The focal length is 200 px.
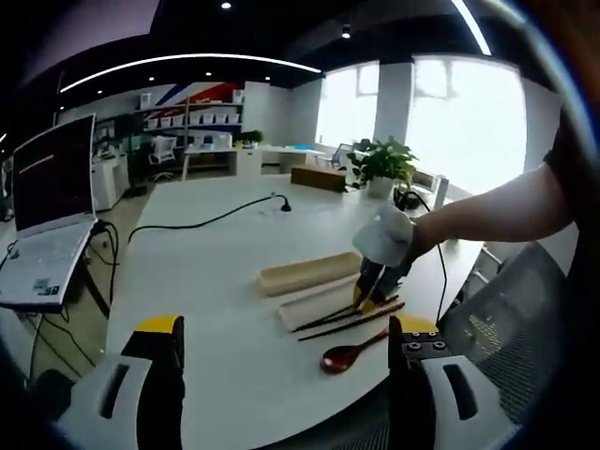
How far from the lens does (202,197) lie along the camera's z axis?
788 mm

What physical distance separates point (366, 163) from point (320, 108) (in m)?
4.08

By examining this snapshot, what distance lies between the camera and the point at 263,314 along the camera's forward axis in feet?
1.02

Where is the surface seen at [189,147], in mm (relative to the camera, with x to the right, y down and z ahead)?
(-1941, -1488, 3085)

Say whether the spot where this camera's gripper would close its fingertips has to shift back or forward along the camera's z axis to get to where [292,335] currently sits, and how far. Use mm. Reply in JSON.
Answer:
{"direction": "forward", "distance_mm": 155}

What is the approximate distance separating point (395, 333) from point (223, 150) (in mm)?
3348

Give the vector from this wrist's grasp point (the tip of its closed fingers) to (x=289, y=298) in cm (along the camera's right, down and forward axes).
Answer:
(-0.8, 7.9, 22.7)

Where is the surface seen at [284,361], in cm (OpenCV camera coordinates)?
(-1.5, 18.8, 23.6)

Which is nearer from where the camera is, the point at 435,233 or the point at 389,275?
the point at 435,233

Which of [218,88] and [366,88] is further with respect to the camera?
[218,88]

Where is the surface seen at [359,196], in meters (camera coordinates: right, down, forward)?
(0.353, -0.174, 1.037)

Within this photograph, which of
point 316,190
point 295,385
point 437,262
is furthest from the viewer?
point 316,190

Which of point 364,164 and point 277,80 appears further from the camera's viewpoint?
point 277,80

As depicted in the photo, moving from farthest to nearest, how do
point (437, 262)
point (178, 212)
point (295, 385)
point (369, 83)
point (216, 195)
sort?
point (369, 83) → point (216, 195) → point (178, 212) → point (437, 262) → point (295, 385)

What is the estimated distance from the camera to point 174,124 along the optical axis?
431.8 cm

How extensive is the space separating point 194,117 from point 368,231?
19.804ft

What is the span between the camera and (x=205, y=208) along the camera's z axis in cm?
68.7

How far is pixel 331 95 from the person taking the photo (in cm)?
379.6

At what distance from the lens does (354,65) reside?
290.1 cm

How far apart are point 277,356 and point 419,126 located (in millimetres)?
3100

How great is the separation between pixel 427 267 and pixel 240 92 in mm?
6214

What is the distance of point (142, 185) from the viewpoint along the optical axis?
3474 millimetres

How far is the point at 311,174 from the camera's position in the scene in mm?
1075

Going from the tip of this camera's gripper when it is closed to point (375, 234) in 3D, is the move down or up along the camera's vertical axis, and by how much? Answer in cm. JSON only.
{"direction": "up", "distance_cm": 4.2}

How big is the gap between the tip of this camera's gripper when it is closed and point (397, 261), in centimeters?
17.6

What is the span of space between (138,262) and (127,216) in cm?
277.9

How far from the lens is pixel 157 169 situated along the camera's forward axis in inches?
155.22
